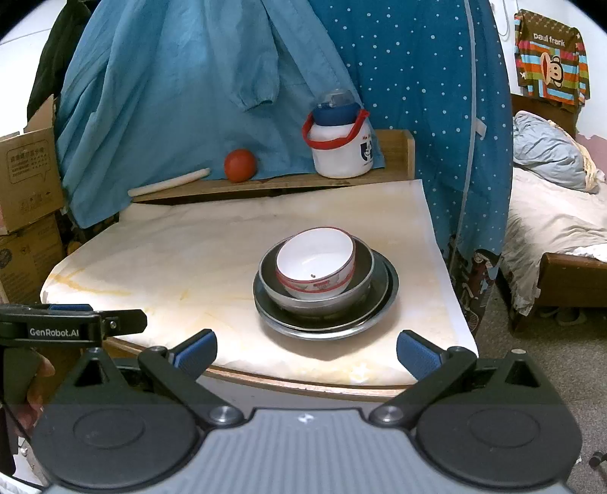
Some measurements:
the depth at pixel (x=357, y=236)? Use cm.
It's about 42.4 centimetres away.
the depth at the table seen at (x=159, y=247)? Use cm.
It's about 48.4 centimetres away.
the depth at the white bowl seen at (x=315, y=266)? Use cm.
It's about 27.1 centimetres away.
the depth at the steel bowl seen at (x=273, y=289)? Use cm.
It's about 27.4 centimetres away.
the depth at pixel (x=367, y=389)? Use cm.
It's about 22.1 centimetres away.
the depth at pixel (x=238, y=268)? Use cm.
It's about 39.8 centimetres away.
